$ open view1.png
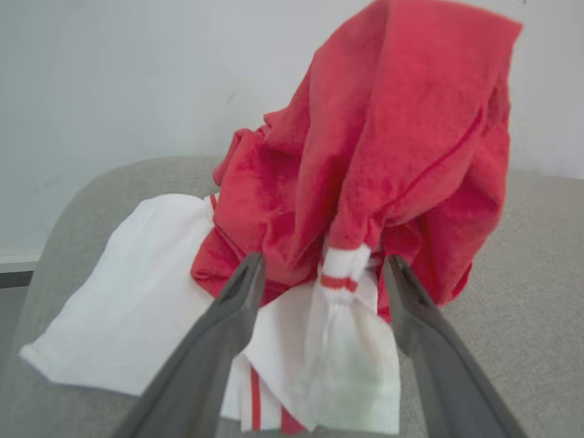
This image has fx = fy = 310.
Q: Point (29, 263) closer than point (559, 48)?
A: No
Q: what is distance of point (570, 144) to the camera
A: 0.519 metres
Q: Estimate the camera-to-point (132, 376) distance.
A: 0.154 metres
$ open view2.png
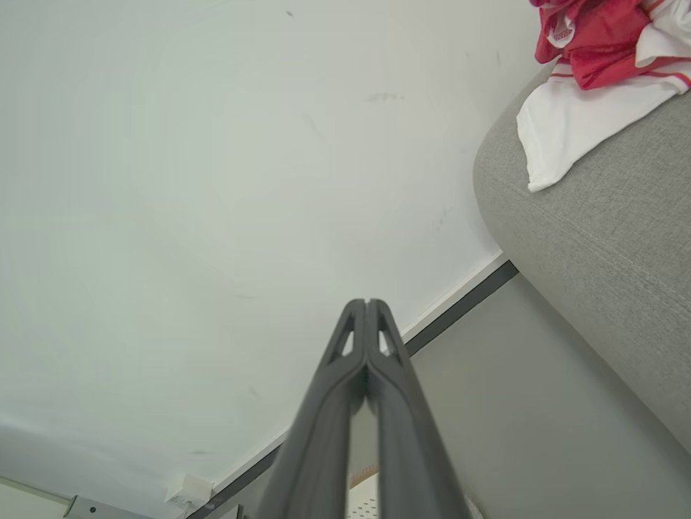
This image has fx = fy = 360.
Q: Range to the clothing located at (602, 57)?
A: 0.261 metres
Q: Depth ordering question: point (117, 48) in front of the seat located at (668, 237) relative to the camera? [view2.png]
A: No
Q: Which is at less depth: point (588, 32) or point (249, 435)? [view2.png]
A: Point (588, 32)
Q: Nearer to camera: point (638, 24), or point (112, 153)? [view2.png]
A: Point (638, 24)
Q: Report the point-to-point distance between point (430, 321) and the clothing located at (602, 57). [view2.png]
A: 0.550 metres
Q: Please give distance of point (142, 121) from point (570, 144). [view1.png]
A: 0.722 metres
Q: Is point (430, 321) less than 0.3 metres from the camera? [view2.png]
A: No
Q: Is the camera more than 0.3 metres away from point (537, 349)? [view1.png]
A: No
